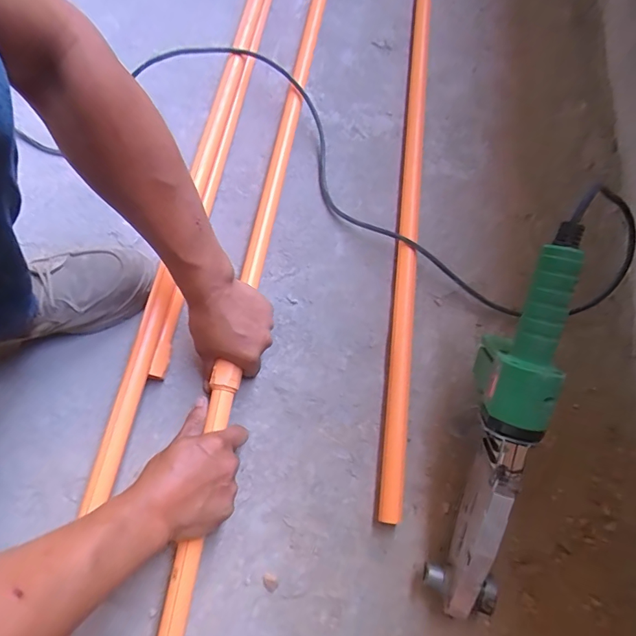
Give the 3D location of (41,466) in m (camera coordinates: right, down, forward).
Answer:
(-0.330, 0.177, 0.514)

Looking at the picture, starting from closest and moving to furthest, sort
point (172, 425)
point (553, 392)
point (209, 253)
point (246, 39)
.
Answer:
point (553, 392) → point (209, 253) → point (172, 425) → point (246, 39)

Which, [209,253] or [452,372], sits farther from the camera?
[452,372]

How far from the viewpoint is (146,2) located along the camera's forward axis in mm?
749

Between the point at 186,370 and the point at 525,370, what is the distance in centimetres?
39.1

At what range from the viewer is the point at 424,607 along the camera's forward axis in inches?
17.53

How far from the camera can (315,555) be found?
0.469 meters

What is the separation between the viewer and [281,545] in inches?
18.67

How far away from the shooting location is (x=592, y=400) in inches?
19.74

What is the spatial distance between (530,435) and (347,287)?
0.944ft

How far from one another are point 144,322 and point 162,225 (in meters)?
0.160

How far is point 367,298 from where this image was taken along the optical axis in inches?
22.11

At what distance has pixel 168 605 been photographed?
1.378ft

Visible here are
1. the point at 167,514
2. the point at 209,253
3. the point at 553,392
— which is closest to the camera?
the point at 553,392

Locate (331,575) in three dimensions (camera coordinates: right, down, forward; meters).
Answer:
(0.015, 0.278, 0.463)

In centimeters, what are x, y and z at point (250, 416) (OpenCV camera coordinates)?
(-8.2, 12.0, 52.0)

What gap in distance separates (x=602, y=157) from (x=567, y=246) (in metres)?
0.369

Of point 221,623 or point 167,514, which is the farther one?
point 221,623

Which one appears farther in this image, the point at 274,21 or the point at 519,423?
the point at 274,21

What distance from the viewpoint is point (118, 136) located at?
349 millimetres

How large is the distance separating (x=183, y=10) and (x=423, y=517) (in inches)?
34.33

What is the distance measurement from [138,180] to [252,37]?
0.450 meters

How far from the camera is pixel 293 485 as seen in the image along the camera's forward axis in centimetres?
49.4
